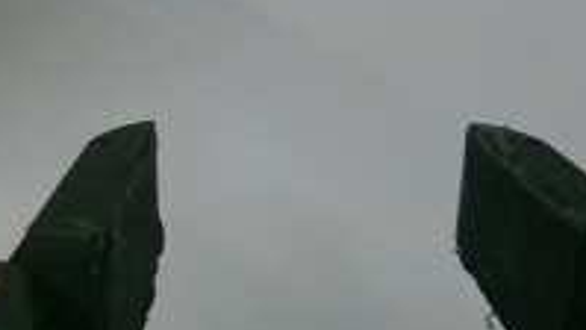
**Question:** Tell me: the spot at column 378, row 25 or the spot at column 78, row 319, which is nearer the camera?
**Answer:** The spot at column 78, row 319

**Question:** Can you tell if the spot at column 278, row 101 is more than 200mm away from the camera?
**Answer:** Yes

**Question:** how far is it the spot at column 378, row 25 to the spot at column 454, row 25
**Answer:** 35mm

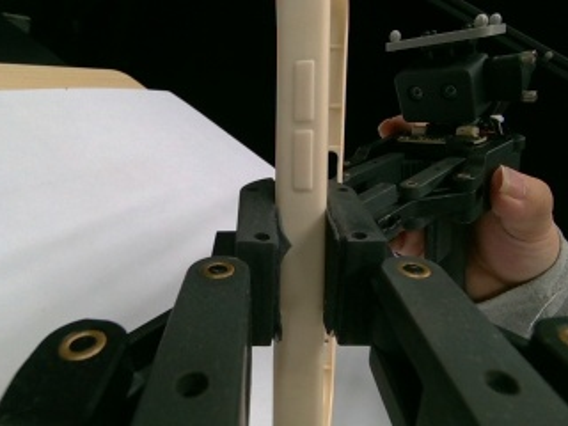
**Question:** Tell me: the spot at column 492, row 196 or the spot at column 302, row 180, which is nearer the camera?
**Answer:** The spot at column 302, row 180

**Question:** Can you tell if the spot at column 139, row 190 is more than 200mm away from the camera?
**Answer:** Yes

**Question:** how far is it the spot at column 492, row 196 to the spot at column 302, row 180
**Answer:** 126mm

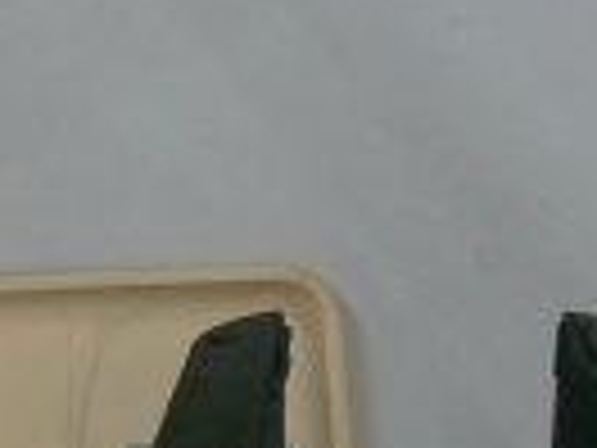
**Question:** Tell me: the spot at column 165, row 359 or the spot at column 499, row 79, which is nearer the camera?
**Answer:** The spot at column 165, row 359

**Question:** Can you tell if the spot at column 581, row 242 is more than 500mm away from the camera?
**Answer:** No

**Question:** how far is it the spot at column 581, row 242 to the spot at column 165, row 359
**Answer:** 100mm

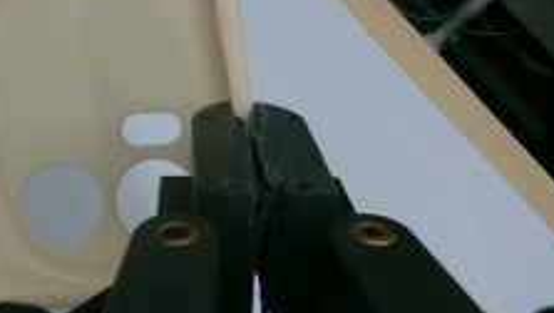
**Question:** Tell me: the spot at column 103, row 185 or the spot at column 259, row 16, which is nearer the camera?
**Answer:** The spot at column 103, row 185

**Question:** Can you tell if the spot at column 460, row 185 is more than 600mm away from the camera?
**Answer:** No

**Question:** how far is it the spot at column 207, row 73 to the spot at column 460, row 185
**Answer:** 321mm

